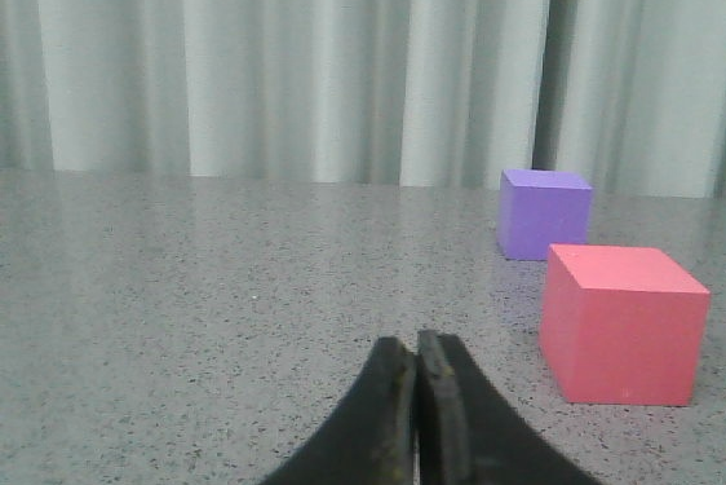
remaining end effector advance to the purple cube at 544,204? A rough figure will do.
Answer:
Approximately 36 centimeters.
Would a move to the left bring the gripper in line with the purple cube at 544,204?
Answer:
No
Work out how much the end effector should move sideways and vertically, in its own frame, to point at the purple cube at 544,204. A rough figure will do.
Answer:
10 centimeters right / 7 centimeters down.
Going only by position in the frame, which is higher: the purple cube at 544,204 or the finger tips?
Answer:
The purple cube at 544,204.
